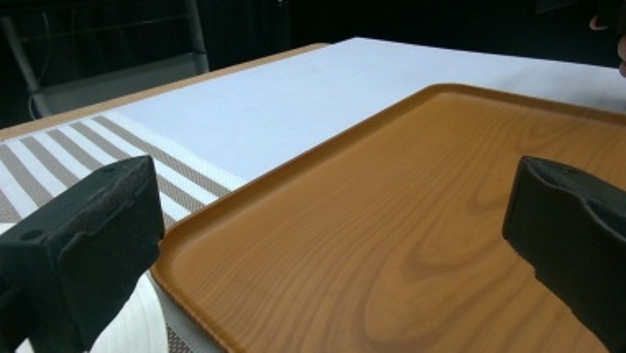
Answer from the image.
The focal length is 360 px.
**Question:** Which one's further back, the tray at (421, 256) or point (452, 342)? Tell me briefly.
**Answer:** The tray at (421, 256) is deeper.

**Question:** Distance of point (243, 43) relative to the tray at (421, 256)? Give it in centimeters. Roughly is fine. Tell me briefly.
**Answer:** It's about 112 cm.

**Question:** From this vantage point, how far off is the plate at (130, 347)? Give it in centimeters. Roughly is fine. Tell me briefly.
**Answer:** 12 cm or so.

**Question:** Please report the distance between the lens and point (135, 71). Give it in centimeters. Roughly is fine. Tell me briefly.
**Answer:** Roughly 108 cm.

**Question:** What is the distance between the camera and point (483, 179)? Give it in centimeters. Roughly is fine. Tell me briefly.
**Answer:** Maybe 26 cm.

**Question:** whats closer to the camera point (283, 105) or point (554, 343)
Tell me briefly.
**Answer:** Point (554, 343) is nearer the lens.

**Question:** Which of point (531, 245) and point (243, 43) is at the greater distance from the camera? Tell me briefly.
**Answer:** That's point (243, 43).

